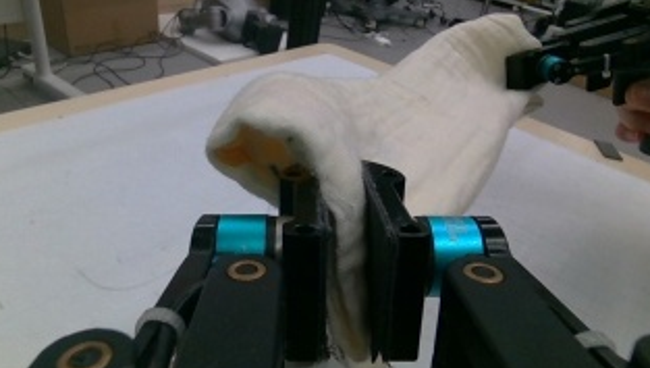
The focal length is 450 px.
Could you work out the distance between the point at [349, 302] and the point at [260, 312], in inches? Best guess: 1.3 in.
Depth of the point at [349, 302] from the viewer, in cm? The camera is 9.0 cm from the point at [349, 302].
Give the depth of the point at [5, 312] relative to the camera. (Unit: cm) Estimated at 23.1 cm.
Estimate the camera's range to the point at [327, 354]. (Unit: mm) I'd estimate 85 mm.
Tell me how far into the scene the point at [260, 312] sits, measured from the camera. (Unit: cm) Estimated at 6.1 cm.
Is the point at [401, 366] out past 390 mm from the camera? No
